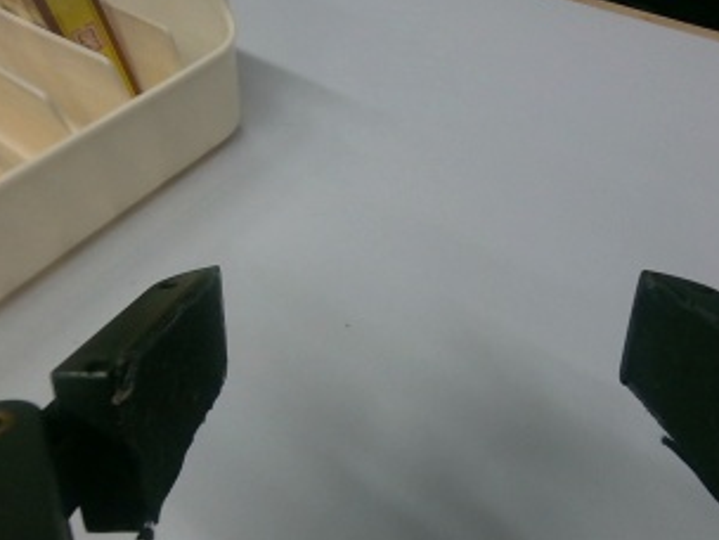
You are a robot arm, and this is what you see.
**How far back from the lens is pixel (237, 174)? Answer in inches.**
9.8 in

**camera to pixel (117, 441) distance pls
Answer in inches.**
2.6 in

**Pixel (661, 103) and the tray at (24, 193): distance? Answer in inches.**
12.2 in

**i need the depth for the tray at (24, 193)
Answer in inches.**
6.9 in

**Estimate the camera's range to pixel (145, 36). Answer in inches.**
9.0 in

**What's the additional depth of pixel (661, 103) compared with pixel (79, 477)? Answer in inches.**
8.5 in

